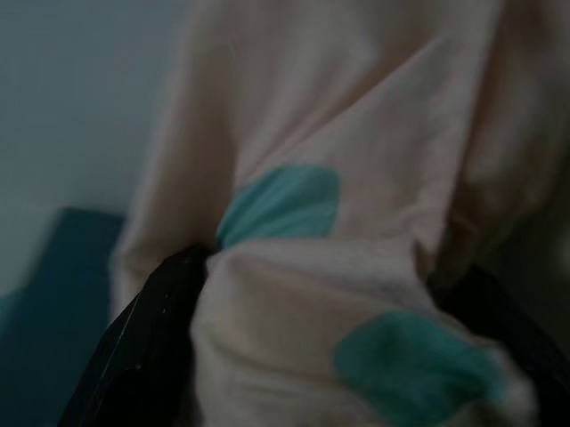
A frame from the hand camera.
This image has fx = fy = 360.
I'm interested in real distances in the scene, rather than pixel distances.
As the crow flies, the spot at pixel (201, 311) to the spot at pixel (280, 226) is 2.3 cm.
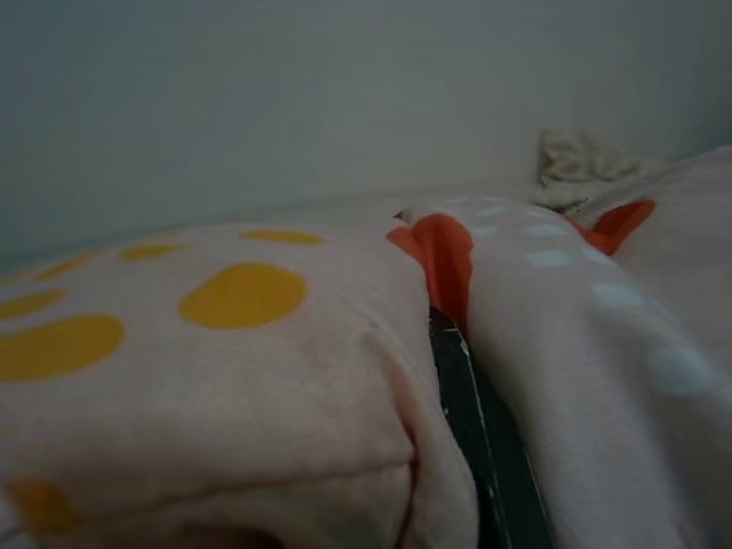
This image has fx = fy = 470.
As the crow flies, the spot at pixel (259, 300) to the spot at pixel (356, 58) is 95.5 cm.
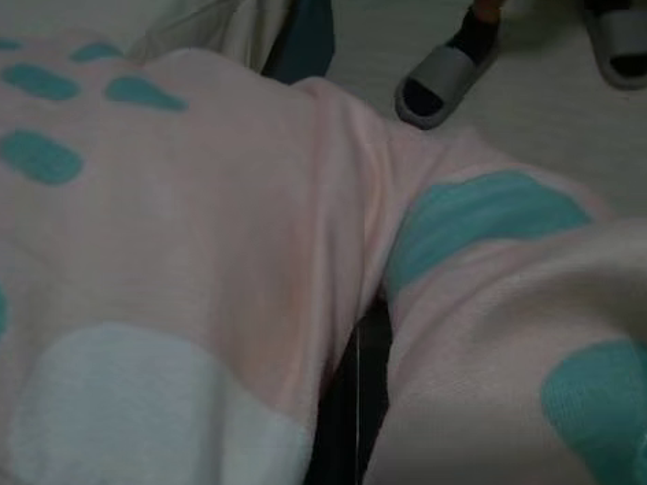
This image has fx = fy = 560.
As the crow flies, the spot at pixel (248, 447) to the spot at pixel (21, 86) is 6.4 cm.
